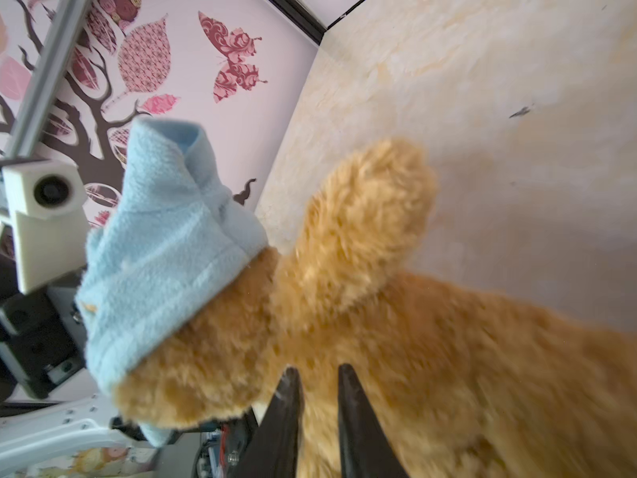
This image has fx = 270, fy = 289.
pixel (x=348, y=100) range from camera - 17.8 inches
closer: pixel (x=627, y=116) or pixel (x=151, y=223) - pixel (x=151, y=223)
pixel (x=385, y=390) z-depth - 4.5 inches
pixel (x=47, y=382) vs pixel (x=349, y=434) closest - pixel (x=349, y=434)
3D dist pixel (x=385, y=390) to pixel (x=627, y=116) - 8.4 inches
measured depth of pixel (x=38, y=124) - 18.8 inches
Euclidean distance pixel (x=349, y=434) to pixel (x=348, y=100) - 18.6 inches
